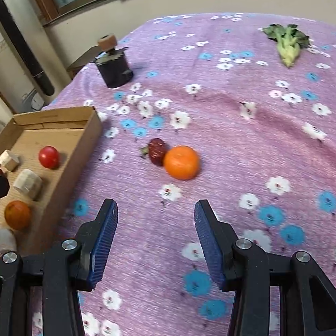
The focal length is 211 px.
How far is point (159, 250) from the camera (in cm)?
16.3
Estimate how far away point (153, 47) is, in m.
0.45
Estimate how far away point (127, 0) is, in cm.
117.6
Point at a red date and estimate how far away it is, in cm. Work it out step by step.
Location: (157, 151)
Edges: (152, 163), (161, 139)
Size in the image = sqrt((161 - 152)^2 + (163 - 139)^2) = 26 px
Actual size ≈ 2.8 cm
Depth = focal length * actual size / size in the image = 211 * 2.8 / 26 = 22.7 cm
